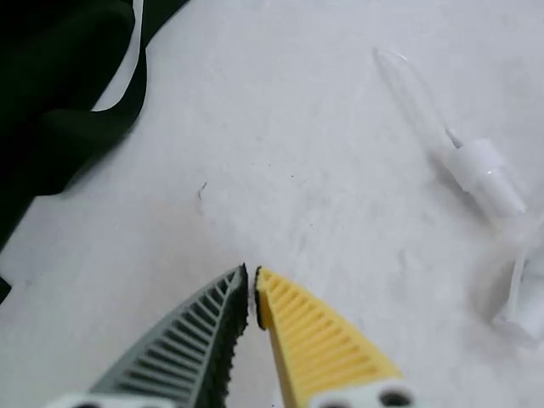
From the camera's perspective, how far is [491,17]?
262 mm

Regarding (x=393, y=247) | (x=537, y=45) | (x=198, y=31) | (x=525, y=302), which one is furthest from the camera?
(x=198, y=31)

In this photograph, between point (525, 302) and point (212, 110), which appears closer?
point (525, 302)

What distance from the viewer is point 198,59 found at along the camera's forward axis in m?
0.31

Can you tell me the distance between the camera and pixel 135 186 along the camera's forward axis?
257mm

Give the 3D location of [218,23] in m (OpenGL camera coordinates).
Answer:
(-0.046, 0.155, -0.328)

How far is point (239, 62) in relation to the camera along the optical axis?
29.7cm

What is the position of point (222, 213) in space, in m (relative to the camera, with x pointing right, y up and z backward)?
(-0.031, -0.005, -0.231)

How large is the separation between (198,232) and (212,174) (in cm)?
4.1

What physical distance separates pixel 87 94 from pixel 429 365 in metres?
0.30

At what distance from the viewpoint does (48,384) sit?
0.669 feet

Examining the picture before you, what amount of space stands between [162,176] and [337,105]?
0.411 ft

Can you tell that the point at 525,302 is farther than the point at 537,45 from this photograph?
No

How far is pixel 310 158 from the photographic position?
0.24 meters

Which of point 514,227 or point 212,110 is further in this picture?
point 212,110

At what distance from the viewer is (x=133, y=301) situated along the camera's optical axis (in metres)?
0.22

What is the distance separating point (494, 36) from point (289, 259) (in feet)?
0.66

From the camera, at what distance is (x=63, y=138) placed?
258mm

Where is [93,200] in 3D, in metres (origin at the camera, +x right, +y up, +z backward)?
(-0.122, 0.003, -0.260)

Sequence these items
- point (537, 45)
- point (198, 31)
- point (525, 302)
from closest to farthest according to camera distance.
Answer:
point (525, 302) < point (537, 45) < point (198, 31)

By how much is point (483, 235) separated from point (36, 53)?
0.31 m

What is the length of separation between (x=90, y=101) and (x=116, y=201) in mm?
104

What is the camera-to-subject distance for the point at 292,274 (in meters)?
0.20
